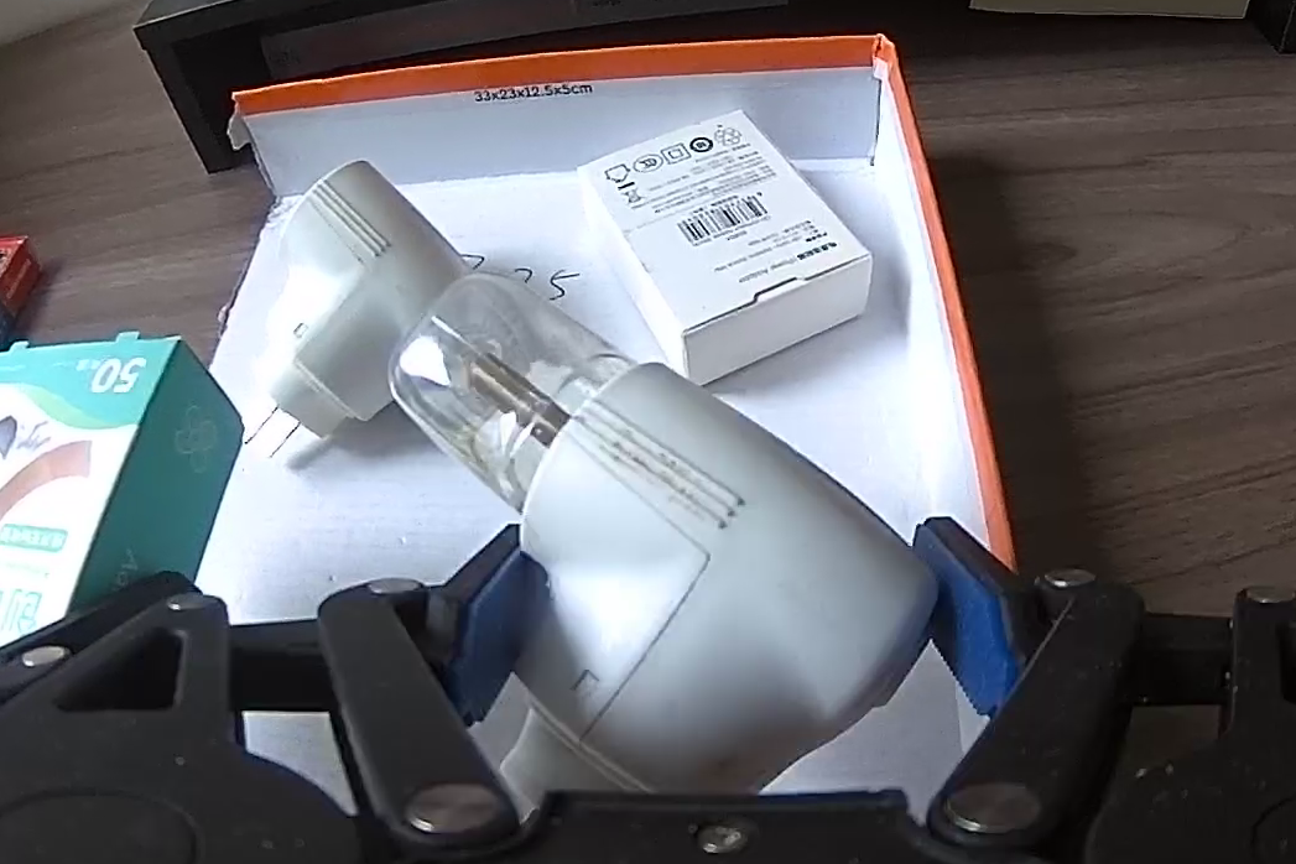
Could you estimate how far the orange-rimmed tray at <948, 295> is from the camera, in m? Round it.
0.21 meters
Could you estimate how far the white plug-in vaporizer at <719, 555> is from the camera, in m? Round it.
0.11 meters
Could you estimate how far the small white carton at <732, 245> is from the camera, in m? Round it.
0.26 meters
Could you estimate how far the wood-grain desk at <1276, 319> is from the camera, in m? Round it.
0.26 meters
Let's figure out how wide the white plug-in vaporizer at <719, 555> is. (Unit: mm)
47 millimeters
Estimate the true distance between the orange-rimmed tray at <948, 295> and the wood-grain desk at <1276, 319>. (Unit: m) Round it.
0.14 meters
